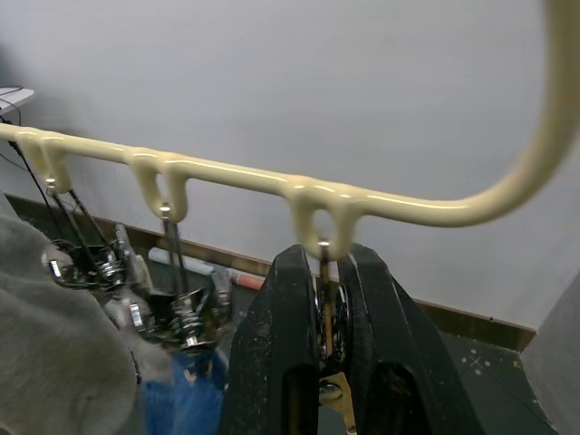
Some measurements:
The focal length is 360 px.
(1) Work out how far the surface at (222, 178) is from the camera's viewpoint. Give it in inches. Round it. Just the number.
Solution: 4
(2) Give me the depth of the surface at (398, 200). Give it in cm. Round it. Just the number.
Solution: 7
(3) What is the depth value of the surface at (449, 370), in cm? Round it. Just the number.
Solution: 6
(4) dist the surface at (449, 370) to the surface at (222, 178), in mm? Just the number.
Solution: 66
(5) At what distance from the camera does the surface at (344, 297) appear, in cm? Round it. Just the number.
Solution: 8
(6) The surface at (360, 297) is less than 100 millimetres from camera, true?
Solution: yes
